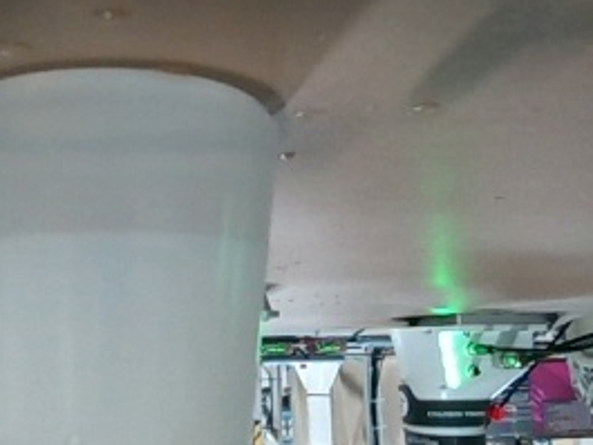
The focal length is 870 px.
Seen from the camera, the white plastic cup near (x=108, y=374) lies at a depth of 5.8 in.
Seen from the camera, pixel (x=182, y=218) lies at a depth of 6.0 in.
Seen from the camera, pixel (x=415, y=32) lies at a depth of 5.6 in.
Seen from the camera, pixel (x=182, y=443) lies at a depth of 6.0 in.
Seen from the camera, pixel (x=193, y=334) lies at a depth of 6.1 in.
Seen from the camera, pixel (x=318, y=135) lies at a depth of 8.2 in.
